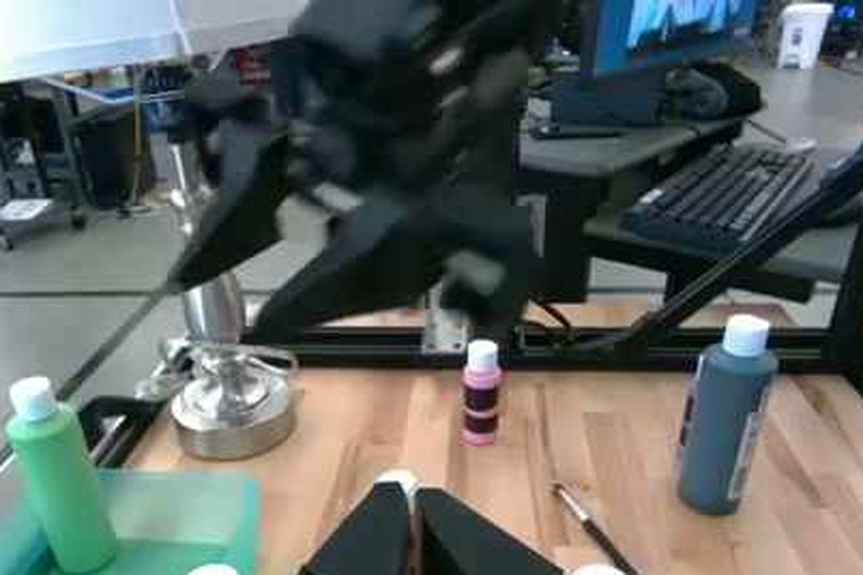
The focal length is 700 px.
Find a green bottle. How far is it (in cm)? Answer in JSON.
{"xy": [61, 481], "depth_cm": 42.8}
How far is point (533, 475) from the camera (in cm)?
51.8
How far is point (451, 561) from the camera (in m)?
0.082
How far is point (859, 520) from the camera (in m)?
0.456
